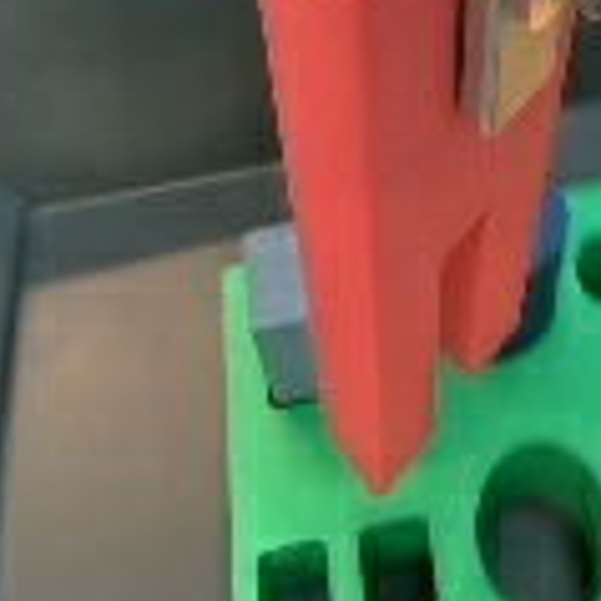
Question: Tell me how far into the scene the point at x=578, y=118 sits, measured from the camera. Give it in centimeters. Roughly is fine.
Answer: 42 centimeters.

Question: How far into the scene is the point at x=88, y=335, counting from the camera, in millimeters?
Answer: 414 millimeters.

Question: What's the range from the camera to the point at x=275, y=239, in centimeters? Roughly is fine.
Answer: 30 centimeters.

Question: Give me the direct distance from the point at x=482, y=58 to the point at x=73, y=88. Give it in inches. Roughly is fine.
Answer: 12 inches.

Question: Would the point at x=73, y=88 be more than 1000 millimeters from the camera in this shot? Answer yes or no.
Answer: No.

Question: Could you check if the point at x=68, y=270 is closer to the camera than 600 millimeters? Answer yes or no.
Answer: Yes.

